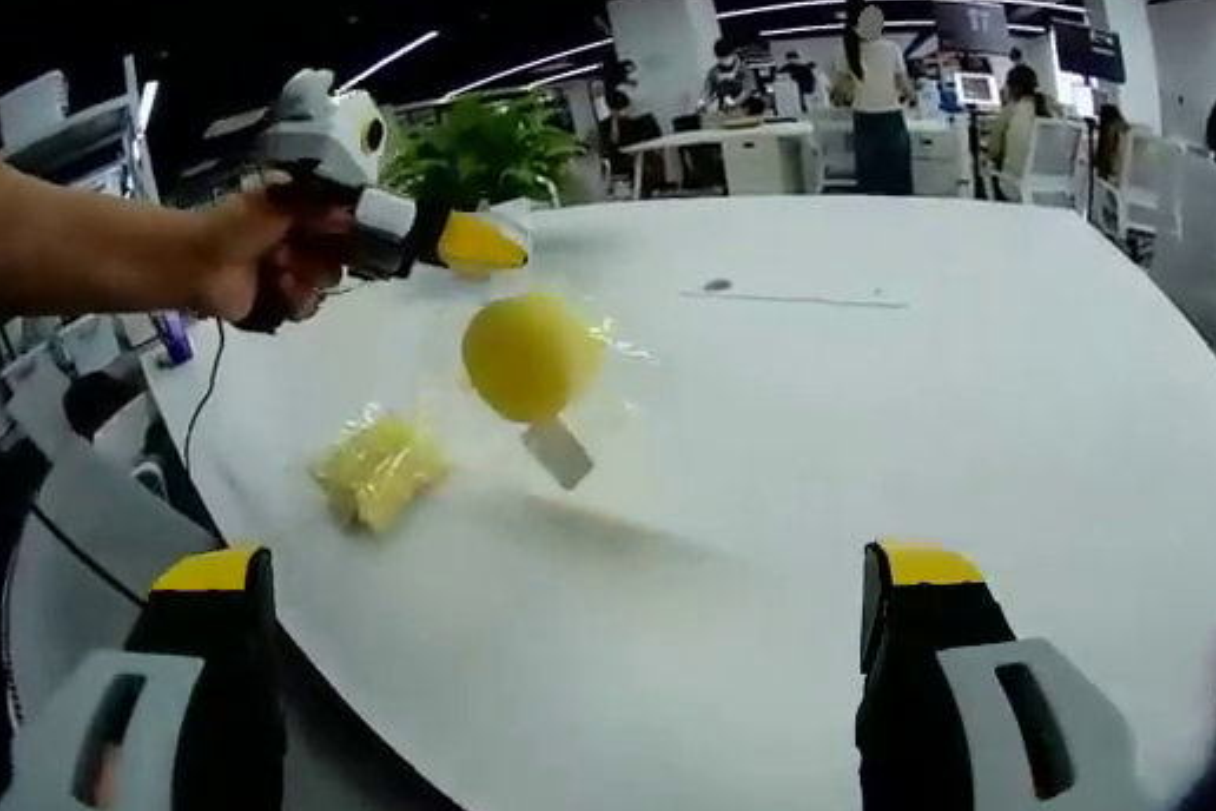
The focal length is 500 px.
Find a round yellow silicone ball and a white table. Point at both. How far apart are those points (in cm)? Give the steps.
Round yellow silicone ball: at (529, 357), depth ≈ 26.4 cm
White table: at (943, 416), depth ≈ 29.6 cm
Offset across the image ≈ 31.0 cm
Depth offset = 29.6 − 26.4 = 3.2 cm
Straight-line distance = √(offset across the image² + depth offset²) = √(31.0² + 3.2²) = 31.2 cm
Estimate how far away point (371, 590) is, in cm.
27.9
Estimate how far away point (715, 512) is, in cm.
28.8
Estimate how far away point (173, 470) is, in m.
0.861
